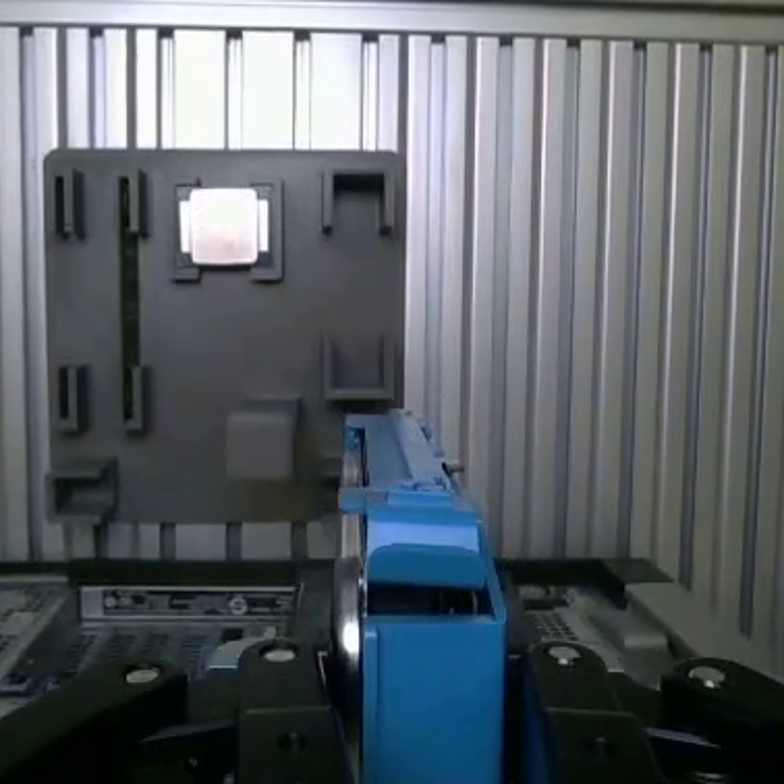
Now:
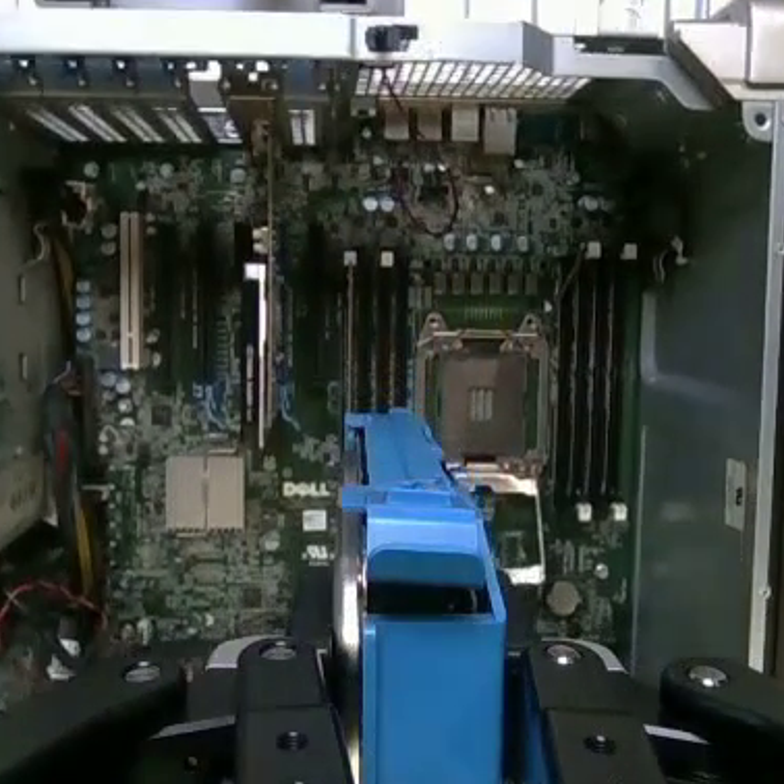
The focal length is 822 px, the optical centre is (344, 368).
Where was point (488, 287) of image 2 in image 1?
hidden
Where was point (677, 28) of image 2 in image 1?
hidden
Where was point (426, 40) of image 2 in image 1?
hidden
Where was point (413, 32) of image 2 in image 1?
hidden
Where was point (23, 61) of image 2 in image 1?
hidden
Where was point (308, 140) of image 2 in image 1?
hidden
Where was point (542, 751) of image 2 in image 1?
on the gripper
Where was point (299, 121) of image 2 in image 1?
hidden
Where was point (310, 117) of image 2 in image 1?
hidden
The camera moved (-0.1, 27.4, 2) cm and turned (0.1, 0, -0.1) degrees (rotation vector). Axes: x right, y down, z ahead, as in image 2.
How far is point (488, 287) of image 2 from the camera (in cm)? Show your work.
In image 1: hidden, so can't triangulate
Depth by eye ≈ 46.0 cm
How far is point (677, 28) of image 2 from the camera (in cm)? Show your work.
In image 1: hidden, so can't triangulate
Depth by eye ≈ 31.7 cm
